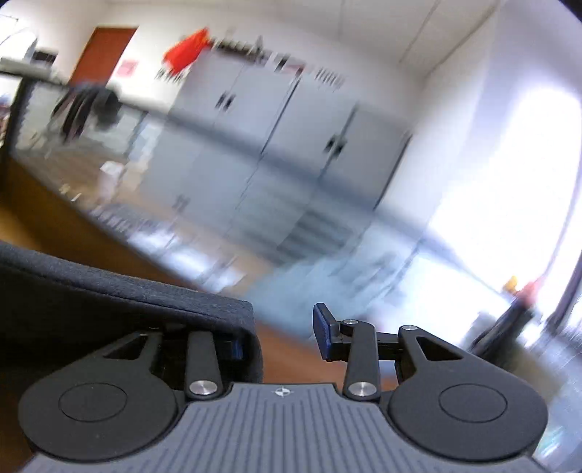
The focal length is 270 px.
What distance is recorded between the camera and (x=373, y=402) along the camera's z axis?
0.170ft

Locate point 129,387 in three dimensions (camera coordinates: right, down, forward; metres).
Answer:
(-0.037, 0.034, 0.050)

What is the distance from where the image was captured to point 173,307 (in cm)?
8.5

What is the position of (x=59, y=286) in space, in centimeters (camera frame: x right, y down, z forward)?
(-8.0, 1.5, 7.0)

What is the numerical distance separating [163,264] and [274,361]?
23.9 centimetres

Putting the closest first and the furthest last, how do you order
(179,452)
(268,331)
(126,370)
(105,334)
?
(179,452) → (126,370) → (105,334) → (268,331)

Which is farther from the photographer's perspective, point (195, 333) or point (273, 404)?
point (195, 333)

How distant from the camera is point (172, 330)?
8.4 cm

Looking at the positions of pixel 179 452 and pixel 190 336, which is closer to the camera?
pixel 179 452

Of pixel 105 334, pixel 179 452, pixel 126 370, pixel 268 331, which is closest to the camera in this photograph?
pixel 179 452

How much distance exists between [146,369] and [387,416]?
0.197 ft

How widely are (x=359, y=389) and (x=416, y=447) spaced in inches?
0.85

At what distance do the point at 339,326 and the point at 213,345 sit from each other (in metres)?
0.049

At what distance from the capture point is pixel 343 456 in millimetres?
37

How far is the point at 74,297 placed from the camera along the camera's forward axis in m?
0.073

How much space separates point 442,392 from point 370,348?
2.9 centimetres

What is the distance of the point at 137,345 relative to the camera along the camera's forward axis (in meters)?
0.075

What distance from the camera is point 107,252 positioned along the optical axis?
39.6 cm

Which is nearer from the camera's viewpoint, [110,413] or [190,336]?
[110,413]

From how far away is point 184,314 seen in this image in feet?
0.280

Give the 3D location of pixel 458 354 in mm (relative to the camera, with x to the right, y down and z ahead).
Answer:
(55, 35, 66)

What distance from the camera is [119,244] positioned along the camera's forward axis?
1.301ft

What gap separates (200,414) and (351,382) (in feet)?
0.119
